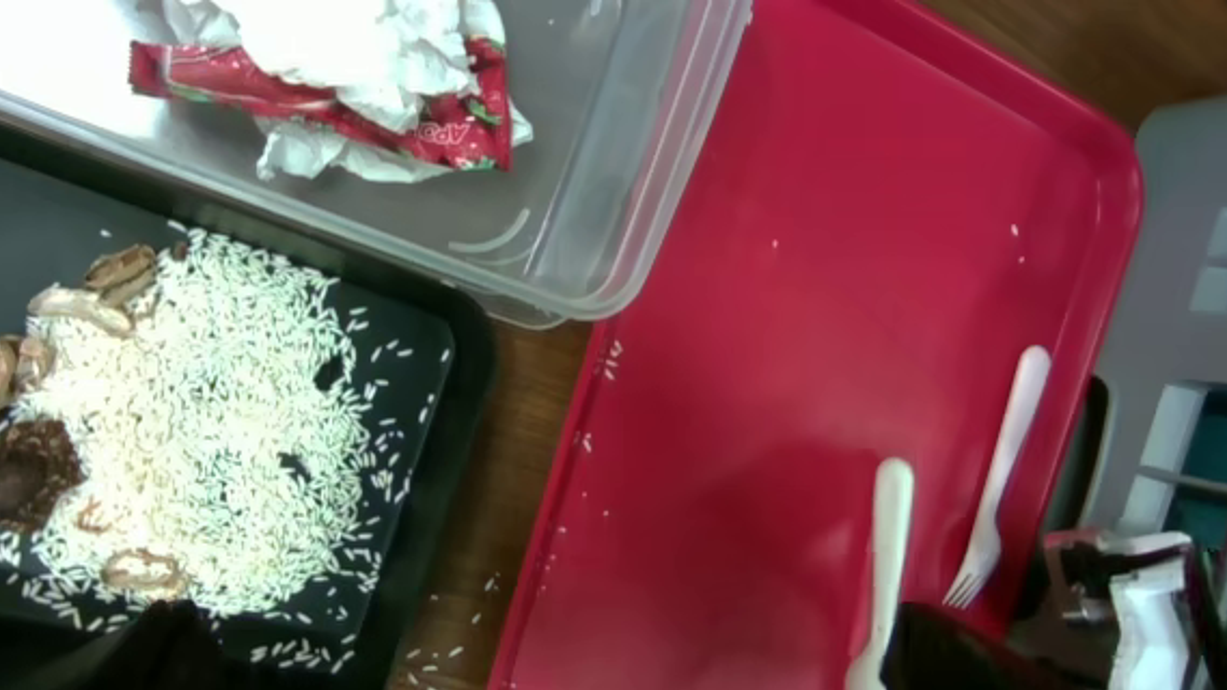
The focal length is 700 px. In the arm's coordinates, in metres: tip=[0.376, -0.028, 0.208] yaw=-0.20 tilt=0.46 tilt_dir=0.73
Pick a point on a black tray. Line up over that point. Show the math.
Black tray: at (421, 389)
Going straight down, the gripper lands at: (408, 421)
Offset right in the image ≈ 0.005 m
Offset up in the image ≈ 0.013 m
Image right, in the arm's axes = (cos(yaw), sin(yaw)) = (cos(-0.20), sin(-0.20)) = (0.980, -0.199)
Image up, in the arm's axes = (-sin(yaw), cos(yaw)) = (0.199, 0.980)
Move = offset right × image right + offset up × image up = 0.005 × (0.980, -0.199) + 0.013 × (0.199, 0.980) = (0.007, 0.012) m
Goal = tip + move = (0.376, -0.028) + (0.007, 0.012) = (0.383, -0.016) m
Distance to move = √(0.007² + 0.012²) = 0.014 m
Lined up before the move (within 0.02 m)? 0.014 < 0.02, so yes
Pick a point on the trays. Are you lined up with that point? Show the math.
Trays: at (607, 626)
Going straight down, the gripper lands at: (408, 421)
Offset right in the image ≈ 0.096 m
Offset up in the image ≈ -0.104 m
Image right, in the arm's axes = (cos(yaw), sin(yaw)) = (cos(-0.20), sin(-0.20)) = (0.980, -0.199)
Image up, in the arm's axes = (-sin(yaw), cos(yaw)) = (0.199, 0.980)
Move = offset right × image right + offset up × image up = 0.096 × (0.980, -0.199) + (-0.104) × (0.199, 0.980) = (0.073, -0.121) m
Goal = tip + move = (0.376, -0.028) + (0.073, -0.121) = (0.449, -0.149) m
Distance to move = √(0.073² + (-0.121)²) = 0.141 m
Lined up (within 0.02 m)? 0.141 ≥ 0.02, so no
